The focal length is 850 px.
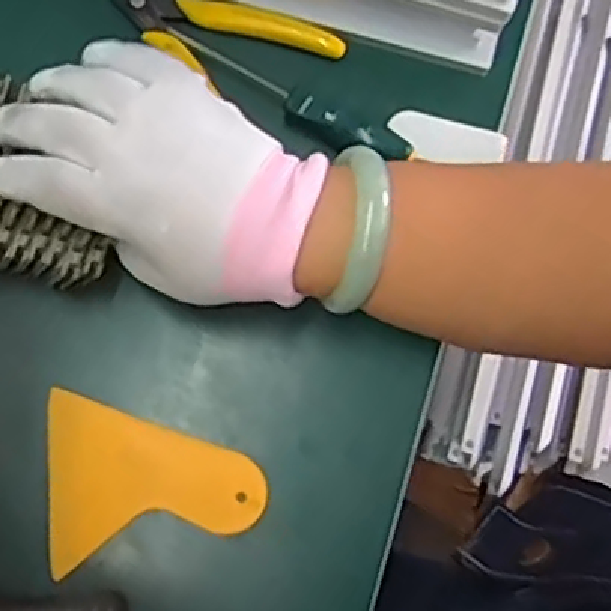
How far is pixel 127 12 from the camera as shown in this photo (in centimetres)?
44.2

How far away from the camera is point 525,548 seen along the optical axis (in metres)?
0.316

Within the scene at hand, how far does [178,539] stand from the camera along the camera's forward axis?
39.2cm

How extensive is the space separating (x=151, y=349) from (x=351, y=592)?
0.147 m

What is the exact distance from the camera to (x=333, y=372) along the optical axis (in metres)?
0.415

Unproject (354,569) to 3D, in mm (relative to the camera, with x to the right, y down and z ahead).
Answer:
(22, 121, 396)

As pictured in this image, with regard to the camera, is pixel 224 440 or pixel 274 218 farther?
pixel 224 440

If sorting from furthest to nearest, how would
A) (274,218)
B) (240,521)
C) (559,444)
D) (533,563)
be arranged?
(559,444) > (240,521) > (274,218) > (533,563)

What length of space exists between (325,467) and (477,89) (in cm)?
21.3

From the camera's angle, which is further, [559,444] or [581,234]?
[559,444]

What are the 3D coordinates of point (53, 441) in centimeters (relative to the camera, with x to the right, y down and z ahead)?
(-12.0, 6.5, 40.1)

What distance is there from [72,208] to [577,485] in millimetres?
233

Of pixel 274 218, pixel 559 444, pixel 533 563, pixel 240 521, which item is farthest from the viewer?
pixel 559 444

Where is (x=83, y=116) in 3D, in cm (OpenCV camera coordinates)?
(-9.4, -8.0, 35.5)

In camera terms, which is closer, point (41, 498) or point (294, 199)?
point (294, 199)

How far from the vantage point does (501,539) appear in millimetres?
325

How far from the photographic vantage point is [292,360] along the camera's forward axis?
0.415 meters

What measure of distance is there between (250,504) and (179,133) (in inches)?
6.79

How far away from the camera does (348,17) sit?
17.50 inches

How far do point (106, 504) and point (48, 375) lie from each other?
0.228ft

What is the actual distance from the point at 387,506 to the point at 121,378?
14.1 centimetres

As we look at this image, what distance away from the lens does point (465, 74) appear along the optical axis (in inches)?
17.84

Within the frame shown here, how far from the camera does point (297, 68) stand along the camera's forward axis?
0.441m
